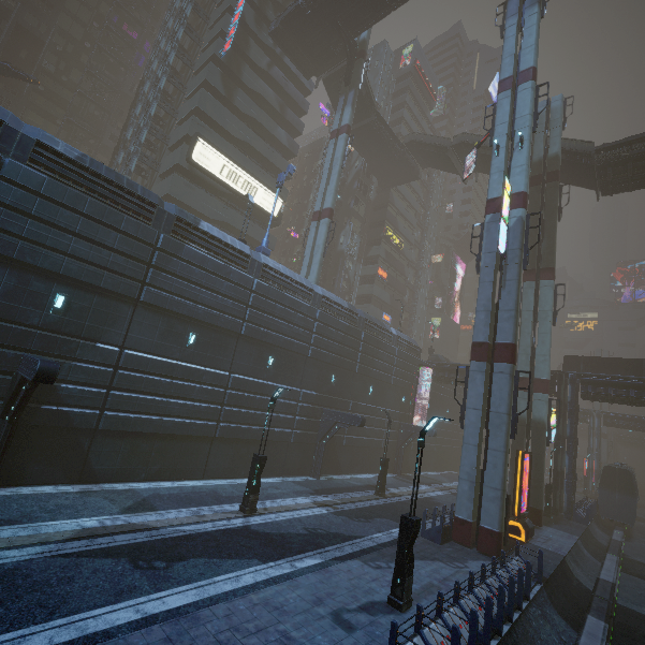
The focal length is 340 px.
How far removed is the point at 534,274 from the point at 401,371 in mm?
14485

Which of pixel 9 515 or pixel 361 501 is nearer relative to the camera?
pixel 9 515

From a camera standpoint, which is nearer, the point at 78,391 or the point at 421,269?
the point at 78,391

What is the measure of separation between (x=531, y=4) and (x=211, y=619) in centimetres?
3619

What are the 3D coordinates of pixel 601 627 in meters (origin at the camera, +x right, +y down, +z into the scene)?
(9.93, 10.85, 12.22)

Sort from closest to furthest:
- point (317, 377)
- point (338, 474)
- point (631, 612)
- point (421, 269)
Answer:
1. point (631, 612)
2. point (317, 377)
3. point (338, 474)
4. point (421, 269)

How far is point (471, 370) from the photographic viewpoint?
1876 centimetres

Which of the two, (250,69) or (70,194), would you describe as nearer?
(70,194)

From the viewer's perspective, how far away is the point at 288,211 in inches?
2243

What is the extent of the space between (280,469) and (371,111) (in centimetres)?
3938

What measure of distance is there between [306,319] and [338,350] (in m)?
4.37

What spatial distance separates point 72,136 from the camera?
46736 mm

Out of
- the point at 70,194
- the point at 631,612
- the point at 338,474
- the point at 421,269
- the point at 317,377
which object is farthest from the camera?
the point at 421,269

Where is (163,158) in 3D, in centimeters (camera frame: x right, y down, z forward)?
(-1515, -1565, 3276)

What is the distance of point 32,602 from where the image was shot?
291 inches

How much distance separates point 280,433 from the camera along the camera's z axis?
22.8 m

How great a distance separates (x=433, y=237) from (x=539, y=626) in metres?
65.7

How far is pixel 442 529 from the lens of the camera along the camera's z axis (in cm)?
1635

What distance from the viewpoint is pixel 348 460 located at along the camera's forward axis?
93.5 feet

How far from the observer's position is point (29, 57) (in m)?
45.8

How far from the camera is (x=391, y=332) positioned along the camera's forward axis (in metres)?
34.0

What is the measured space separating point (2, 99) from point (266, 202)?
3646 cm

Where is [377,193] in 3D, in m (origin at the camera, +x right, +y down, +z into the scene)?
(8.61, -20.14, 54.02)
